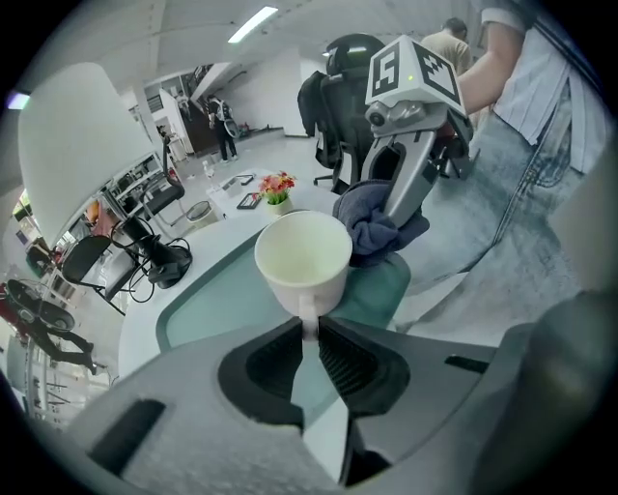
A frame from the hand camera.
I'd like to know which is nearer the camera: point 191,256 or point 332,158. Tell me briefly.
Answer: It's point 191,256.
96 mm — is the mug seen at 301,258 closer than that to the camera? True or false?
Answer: False
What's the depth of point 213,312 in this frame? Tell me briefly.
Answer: I'd estimate 173 mm.
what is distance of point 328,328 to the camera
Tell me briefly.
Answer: Roughly 92 mm.
